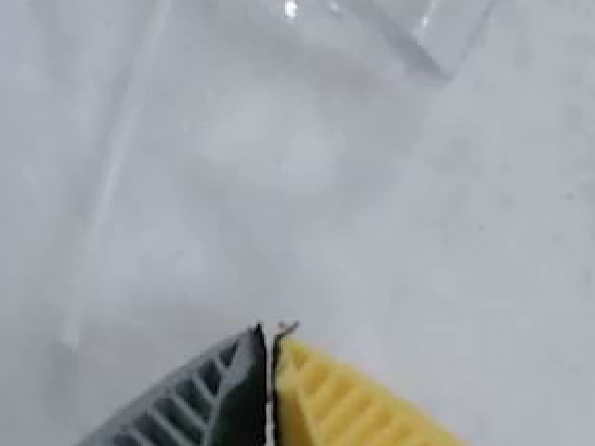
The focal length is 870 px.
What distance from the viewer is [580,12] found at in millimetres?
146

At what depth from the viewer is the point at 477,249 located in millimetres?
146

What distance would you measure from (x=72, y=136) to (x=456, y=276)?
7.3cm

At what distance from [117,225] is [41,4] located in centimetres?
4.3

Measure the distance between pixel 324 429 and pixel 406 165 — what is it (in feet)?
0.17

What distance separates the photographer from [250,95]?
0.15 meters

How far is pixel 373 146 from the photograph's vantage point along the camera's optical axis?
0.15 metres

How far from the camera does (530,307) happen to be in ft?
0.47

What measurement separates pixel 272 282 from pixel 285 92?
3.3cm

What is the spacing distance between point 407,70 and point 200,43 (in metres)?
0.04

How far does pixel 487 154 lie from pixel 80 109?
2.87 inches

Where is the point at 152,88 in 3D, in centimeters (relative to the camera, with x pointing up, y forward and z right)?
(2.4, 15.8, -2.6)

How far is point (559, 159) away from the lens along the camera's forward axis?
5.71 inches

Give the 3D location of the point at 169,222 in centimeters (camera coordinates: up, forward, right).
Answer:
(0.0, 15.5, -2.3)

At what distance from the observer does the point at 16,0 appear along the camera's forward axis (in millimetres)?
163

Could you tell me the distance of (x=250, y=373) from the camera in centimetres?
12.3

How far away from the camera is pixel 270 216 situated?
153 millimetres

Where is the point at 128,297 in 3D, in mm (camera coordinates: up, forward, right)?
(-13, 155, -30)
